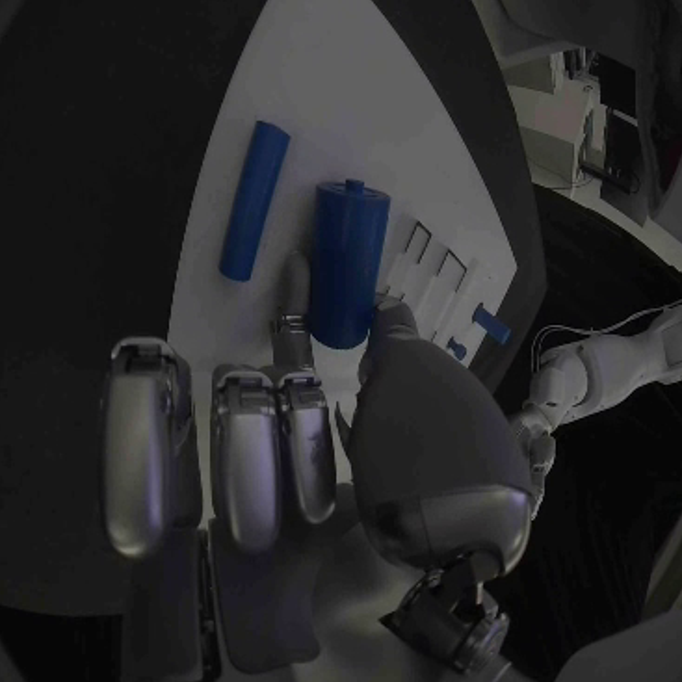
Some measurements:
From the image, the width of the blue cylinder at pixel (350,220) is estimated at 3 cm.
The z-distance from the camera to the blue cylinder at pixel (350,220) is 10 cm.
